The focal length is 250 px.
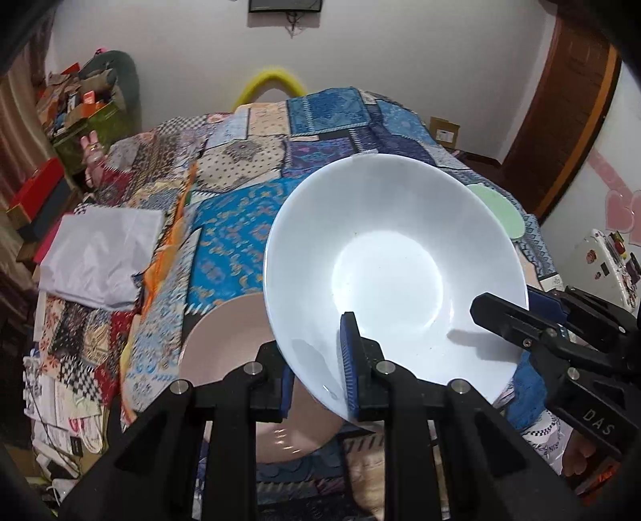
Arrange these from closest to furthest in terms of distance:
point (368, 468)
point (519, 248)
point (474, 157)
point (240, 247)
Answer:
point (368, 468) → point (240, 247) → point (519, 248) → point (474, 157)

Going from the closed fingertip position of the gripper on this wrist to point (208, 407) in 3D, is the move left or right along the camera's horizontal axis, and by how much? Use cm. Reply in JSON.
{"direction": "left", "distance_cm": 3.5}

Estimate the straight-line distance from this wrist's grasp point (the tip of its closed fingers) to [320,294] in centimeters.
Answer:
1.6

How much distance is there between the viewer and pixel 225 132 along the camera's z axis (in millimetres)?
650

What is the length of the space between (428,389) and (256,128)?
81.0 cm

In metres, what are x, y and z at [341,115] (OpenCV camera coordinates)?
(0.063, -0.464, 0.694)

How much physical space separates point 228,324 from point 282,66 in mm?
1546

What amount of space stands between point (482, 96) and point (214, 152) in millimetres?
2050

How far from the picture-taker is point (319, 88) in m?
1.31

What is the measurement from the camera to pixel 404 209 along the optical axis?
153mm

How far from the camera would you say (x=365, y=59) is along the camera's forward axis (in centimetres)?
115.5

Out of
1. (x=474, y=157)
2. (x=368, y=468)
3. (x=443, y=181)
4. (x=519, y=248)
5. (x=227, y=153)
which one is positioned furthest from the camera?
(x=474, y=157)

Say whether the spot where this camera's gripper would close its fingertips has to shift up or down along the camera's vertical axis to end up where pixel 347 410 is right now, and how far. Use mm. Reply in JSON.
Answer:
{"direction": "down", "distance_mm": 21}

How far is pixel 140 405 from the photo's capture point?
0.20 metres

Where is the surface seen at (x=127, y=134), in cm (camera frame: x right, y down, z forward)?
(-123.9, -80.2, 104.9)

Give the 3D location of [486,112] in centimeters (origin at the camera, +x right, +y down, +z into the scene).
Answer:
(141.2, -125.5, 146.2)

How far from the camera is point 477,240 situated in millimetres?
138

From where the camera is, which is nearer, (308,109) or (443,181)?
(443,181)

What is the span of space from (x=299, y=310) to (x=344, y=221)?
0.06 m

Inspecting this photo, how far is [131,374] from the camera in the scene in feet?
0.73

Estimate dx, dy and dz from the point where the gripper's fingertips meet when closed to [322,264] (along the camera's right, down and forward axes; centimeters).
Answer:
(0.1, -3.2, 0.8)

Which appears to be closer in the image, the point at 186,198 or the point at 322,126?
the point at 186,198

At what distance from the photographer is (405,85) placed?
131.6cm

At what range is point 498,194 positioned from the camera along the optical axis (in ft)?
1.33

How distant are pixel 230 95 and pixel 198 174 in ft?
3.67

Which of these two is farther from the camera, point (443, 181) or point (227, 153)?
point (227, 153)

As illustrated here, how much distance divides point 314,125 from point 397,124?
271 millimetres
